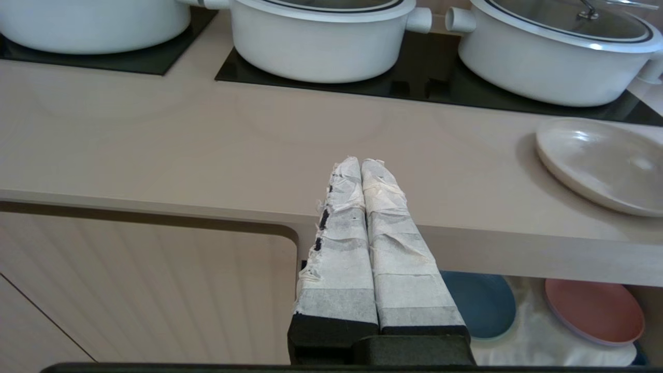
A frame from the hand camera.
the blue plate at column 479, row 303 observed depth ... 775 mm.
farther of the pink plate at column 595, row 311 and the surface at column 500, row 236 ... The pink plate at column 595, row 311.
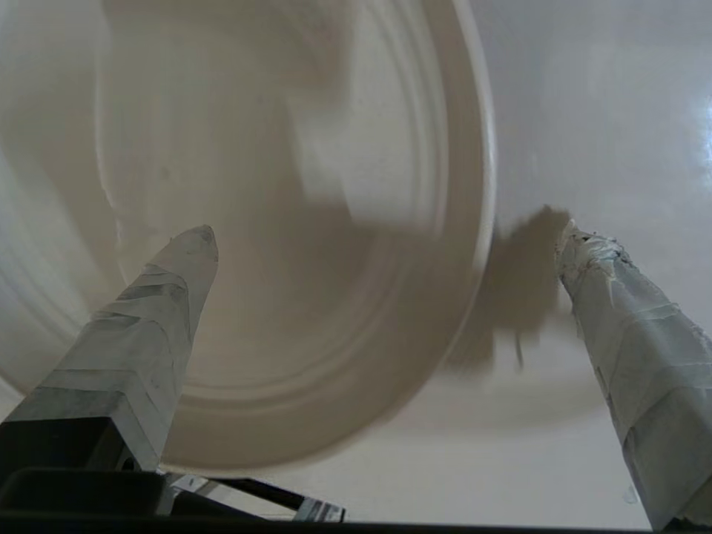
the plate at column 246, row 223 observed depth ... 168 mm.
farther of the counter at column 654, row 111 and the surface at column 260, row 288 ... The surface at column 260, row 288.
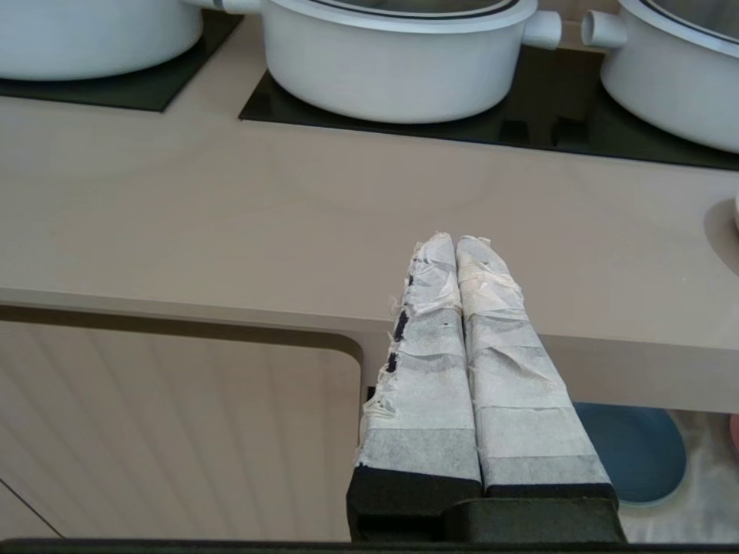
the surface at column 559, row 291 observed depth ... 393 mm.
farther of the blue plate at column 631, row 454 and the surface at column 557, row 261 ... The blue plate at column 631, row 454.
